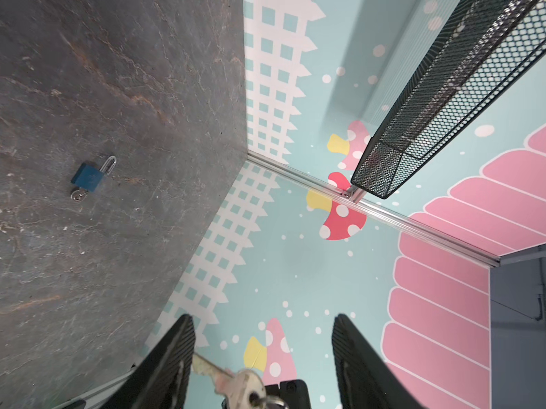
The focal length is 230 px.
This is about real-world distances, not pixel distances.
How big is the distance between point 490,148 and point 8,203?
82.1 centimetres

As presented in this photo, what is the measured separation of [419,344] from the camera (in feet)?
2.355

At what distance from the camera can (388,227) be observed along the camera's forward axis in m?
0.864

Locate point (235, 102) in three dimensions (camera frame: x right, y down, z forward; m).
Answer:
(-0.096, -0.244, 0.570)

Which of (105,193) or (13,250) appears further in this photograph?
(105,193)

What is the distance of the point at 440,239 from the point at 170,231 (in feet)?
2.909

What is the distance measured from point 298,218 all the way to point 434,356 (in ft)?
1.805

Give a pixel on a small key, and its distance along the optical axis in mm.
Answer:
(77,195), 256 mm

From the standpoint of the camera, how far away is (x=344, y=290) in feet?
2.500

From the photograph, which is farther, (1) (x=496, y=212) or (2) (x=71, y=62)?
(1) (x=496, y=212)

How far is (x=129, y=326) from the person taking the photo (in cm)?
49.7

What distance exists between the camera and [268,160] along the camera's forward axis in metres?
0.902

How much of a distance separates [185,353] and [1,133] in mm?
234

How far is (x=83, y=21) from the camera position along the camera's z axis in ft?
0.641

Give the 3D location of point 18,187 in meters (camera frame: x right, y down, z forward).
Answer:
(-0.235, -0.015, 0.199)

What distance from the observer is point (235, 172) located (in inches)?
31.58

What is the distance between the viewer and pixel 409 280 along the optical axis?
793 mm
